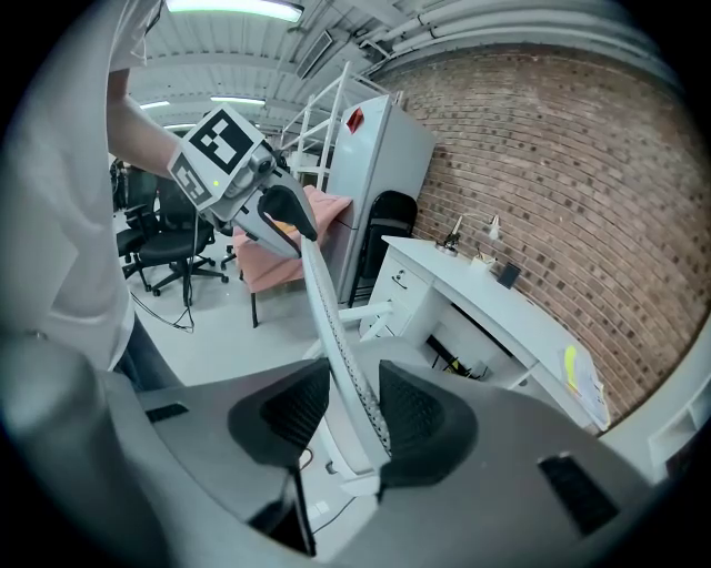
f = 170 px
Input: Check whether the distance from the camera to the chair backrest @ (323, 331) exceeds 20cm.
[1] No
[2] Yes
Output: [1] No
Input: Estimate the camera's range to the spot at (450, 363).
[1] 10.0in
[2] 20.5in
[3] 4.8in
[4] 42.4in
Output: [4] 42.4in
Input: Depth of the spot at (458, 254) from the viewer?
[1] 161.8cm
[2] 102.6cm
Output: [2] 102.6cm
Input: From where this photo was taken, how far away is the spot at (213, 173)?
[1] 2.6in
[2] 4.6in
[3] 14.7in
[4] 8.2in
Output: [2] 4.6in
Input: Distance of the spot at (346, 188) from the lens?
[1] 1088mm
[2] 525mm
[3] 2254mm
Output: [1] 1088mm
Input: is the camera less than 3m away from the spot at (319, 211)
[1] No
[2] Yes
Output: [2] Yes
